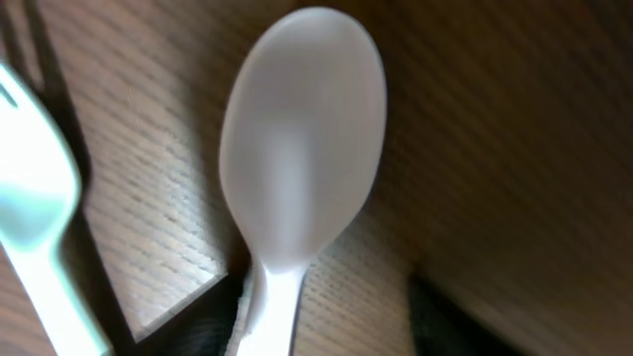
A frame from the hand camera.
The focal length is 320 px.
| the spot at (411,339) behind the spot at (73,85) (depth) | 40 millimetres |
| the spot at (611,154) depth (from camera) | 78 millimetres |
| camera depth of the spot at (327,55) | 61 millimetres |
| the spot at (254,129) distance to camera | 66 millimetres |
